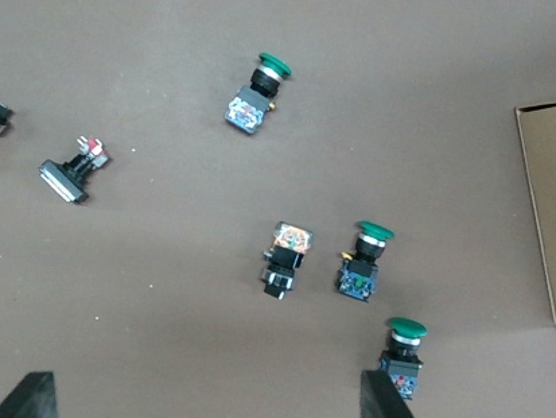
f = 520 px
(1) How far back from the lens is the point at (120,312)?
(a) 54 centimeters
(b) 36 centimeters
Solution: (a) 54 centimeters
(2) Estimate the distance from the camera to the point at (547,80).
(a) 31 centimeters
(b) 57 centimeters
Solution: (b) 57 centimeters
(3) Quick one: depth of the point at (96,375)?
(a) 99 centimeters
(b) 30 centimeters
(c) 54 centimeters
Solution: (c) 54 centimeters
